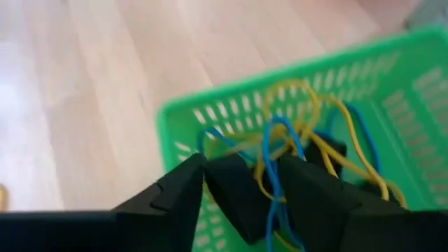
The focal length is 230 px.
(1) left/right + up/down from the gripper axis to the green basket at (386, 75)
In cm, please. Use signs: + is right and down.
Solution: [8.7, -3.6]
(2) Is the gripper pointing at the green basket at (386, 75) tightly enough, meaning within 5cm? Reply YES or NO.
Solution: NO
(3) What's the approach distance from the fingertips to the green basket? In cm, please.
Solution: 4.1
